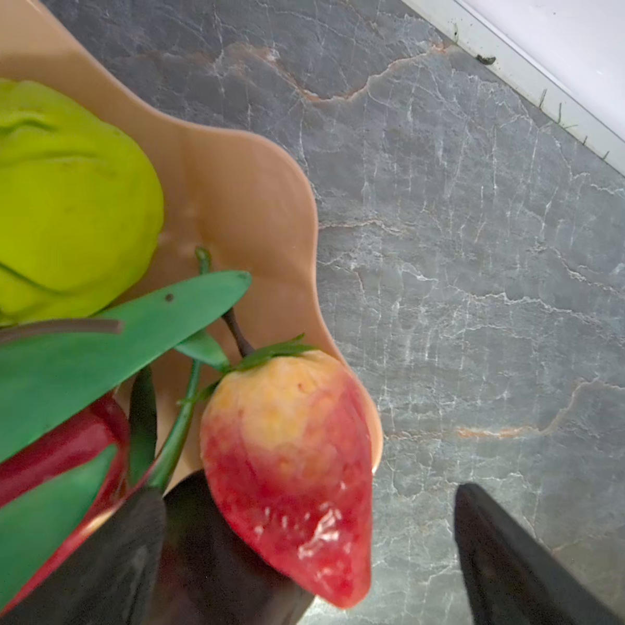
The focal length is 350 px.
Measure how far the green pear-like fruit at pixel (2, 198) is from the gripper's fingertips.
=> Approximately 9.8 centimeters.
